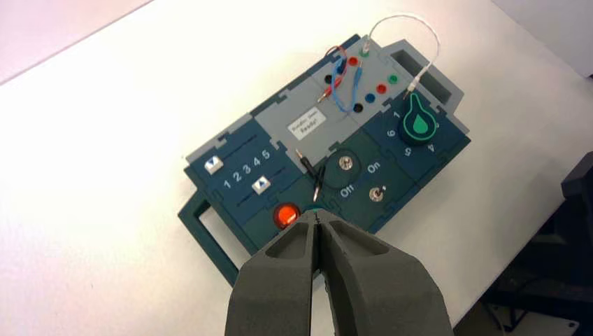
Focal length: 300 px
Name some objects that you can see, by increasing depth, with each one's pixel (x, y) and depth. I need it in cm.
1. dark green control panel: [296, 152]; 38.5 cm
2. black cable: [512, 313]; 62.5 cm

